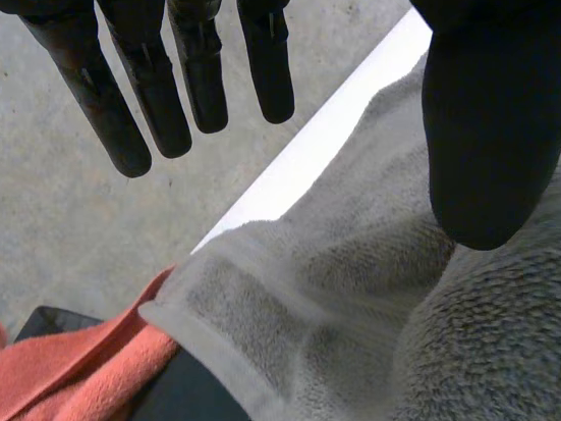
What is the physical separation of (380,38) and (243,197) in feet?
1.200

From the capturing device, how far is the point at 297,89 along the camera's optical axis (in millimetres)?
675

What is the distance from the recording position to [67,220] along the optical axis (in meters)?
0.603

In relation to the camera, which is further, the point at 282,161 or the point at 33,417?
the point at 282,161

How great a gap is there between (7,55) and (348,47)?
525 millimetres

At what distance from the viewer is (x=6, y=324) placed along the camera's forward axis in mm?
600

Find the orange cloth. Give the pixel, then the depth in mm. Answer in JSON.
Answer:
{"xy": [29, 393], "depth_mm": 282}

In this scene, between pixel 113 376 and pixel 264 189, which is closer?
pixel 113 376

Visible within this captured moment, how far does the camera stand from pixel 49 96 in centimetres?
57.0

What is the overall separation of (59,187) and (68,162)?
0.131ft

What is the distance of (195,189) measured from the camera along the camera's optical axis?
65.1cm

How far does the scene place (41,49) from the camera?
22.00 inches

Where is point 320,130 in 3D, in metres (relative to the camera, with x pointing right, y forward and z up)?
(0.056, 0.570, 0.112)

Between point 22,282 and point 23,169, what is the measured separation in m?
0.175

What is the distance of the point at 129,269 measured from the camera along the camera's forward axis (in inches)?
25.21

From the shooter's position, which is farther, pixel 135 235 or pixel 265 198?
pixel 135 235

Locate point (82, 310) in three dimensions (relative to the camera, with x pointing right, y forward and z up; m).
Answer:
(-0.319, 0.629, -0.162)

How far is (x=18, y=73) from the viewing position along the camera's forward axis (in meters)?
0.555
